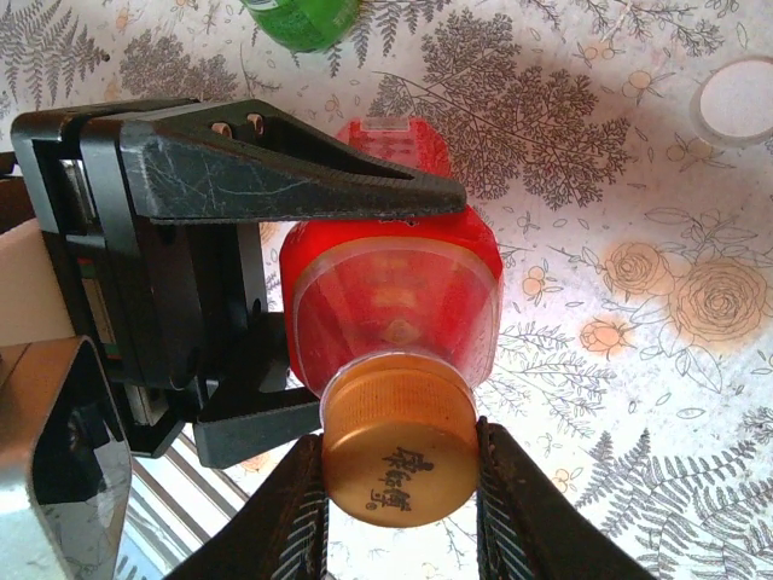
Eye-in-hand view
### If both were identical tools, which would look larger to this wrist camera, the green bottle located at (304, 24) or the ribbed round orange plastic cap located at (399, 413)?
the ribbed round orange plastic cap

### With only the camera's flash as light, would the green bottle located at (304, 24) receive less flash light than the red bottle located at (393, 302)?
yes

